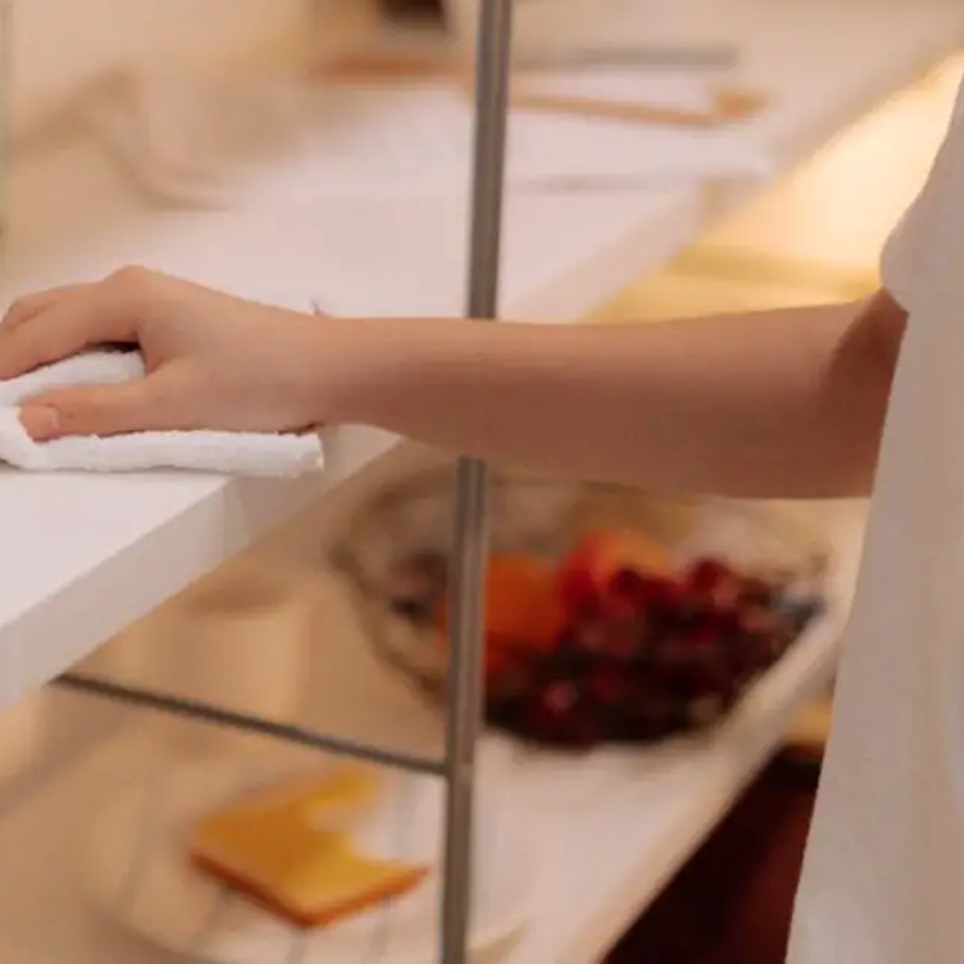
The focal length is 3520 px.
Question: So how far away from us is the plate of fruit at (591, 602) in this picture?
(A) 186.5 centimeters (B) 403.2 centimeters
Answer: (A)

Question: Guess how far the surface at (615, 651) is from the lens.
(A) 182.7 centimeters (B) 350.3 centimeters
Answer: (A)

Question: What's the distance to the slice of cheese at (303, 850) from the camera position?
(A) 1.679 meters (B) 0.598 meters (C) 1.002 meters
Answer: (A)

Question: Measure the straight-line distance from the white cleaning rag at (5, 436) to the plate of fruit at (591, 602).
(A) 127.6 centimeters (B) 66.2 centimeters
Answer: (B)

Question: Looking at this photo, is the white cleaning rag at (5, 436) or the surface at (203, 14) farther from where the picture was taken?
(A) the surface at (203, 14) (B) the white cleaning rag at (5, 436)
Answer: (A)

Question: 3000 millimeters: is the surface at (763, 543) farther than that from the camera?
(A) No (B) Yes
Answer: (A)

